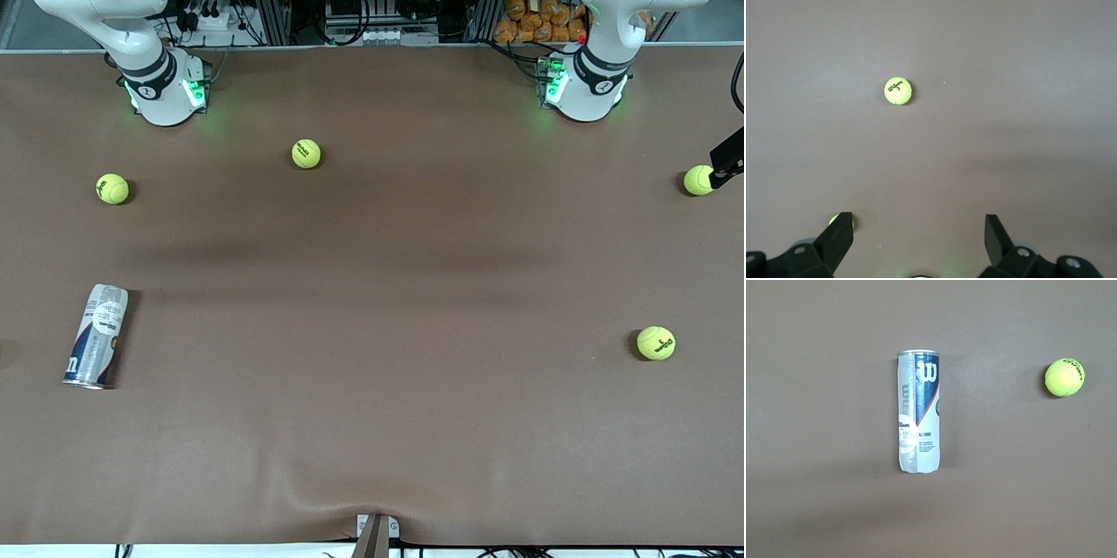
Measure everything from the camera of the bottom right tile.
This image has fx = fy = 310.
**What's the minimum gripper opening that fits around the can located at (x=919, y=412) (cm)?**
7.0 cm

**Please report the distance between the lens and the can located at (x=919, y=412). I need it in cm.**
52.4 cm

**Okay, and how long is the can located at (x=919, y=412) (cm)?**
20.5 cm

